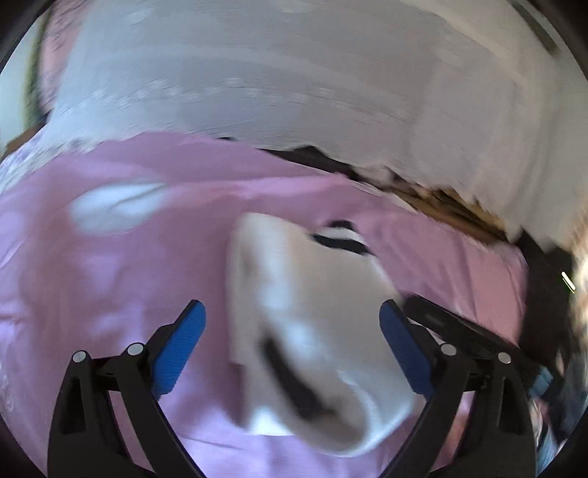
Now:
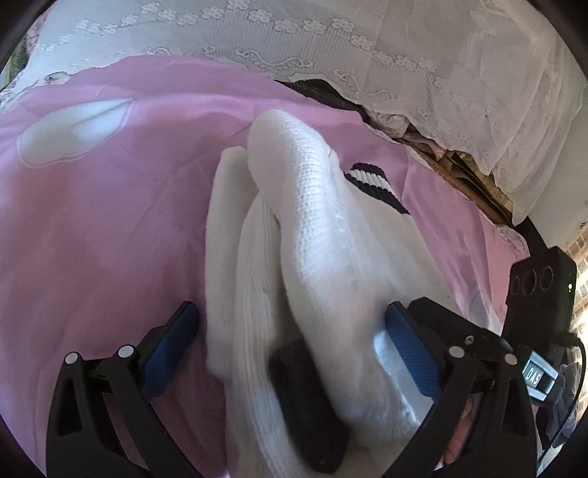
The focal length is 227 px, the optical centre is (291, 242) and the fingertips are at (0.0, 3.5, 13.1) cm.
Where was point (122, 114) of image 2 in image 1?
[157, 198]
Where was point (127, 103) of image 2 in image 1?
[160, 189]
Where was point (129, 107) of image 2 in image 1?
[162, 192]
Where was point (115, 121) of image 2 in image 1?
[153, 203]
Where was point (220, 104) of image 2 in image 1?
[231, 188]
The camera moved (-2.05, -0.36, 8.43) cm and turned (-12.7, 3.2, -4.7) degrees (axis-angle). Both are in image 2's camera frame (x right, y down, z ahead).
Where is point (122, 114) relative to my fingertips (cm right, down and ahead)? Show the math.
In image 1: (157, 198)
Lens distortion: too large to triangulate
Depth by eye: about 15.4 cm
Right of the camera: about -17.3 cm
Down from the camera: about -13.1 cm
Offset = (right, down, depth) - fingertips = (-17.3, -13.1, 15.4) - (0.0, 3.5, 13.1) = (-17.3, -16.6, 2.3) cm
Between the fingers? no
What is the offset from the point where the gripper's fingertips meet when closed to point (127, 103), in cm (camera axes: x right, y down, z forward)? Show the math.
In image 1: (160, 189)
Lens distortion: too large to triangulate
Depth by eye: about 15.7 cm
Right of the camera: about -17.3 cm
Down from the camera: about -14.6 cm
Offset = (right, down, depth) - fingertips = (-17.3, -14.6, 15.7) - (0.0, 3.5, 13.1) = (-17.3, -18.1, 2.6) cm
Between the fingers? no
